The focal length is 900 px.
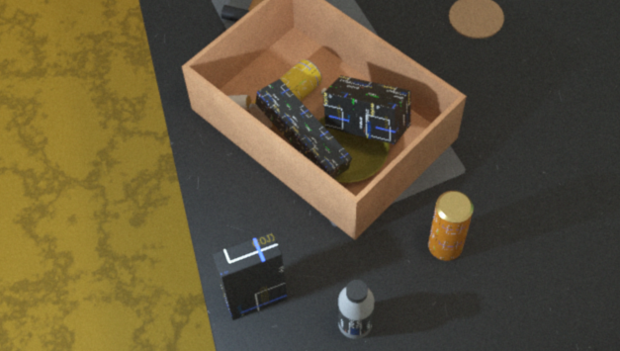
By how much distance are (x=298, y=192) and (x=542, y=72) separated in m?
0.491

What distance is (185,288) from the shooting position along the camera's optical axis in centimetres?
227.2

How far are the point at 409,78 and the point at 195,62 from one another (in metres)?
0.355

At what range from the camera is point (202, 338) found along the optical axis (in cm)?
220.2

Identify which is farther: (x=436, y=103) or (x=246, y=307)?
(x=436, y=103)

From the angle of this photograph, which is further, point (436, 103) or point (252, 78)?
point (252, 78)

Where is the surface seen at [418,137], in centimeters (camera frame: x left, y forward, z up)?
(-16.6, 138.1, 5.8)

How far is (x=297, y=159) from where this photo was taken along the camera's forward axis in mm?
1376

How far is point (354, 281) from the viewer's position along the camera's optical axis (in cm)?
125.8

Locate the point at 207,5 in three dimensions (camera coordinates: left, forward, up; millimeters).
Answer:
(194, 1690, 322)

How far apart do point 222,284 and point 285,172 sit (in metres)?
0.259

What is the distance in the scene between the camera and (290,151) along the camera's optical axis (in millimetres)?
1375

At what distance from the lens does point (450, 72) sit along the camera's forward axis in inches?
62.76

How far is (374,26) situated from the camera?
1.653 meters

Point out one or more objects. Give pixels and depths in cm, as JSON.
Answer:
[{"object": "bottle", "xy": [355, 309], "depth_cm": 126.4}, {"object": "box", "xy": [251, 275], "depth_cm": 126.0}, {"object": "can", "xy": [450, 224], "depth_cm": 130.2}, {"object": "coaster", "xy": [476, 17], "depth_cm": 165.3}]

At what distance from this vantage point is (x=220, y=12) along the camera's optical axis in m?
1.679

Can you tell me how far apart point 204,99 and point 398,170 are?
0.351m

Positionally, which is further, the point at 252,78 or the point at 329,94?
the point at 252,78
